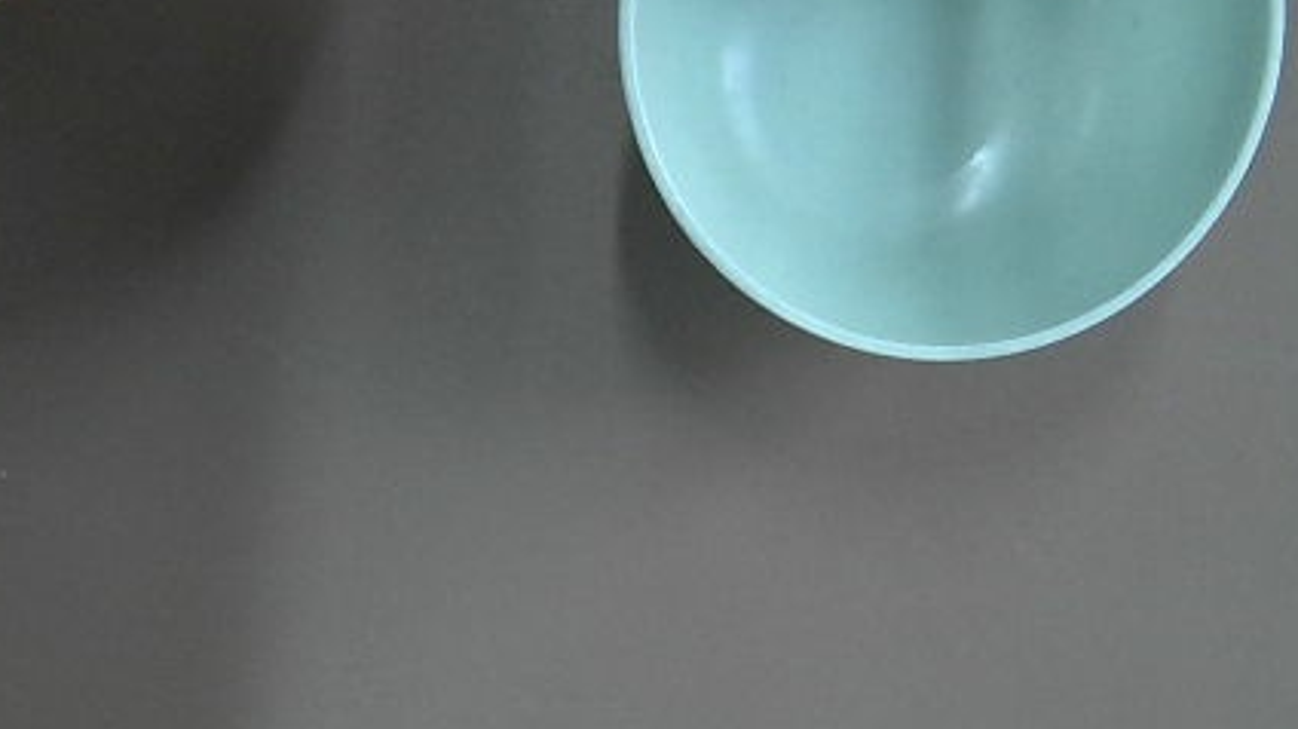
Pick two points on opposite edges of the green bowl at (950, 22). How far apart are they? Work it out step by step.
True size ~ 13.6 cm
Edges: (622, 67), (1278, 67)
Size in pixels = 1278 - 622 = 656 px
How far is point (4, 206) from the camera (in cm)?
34.4
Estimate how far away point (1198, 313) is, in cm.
35.5
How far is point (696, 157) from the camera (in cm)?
31.2
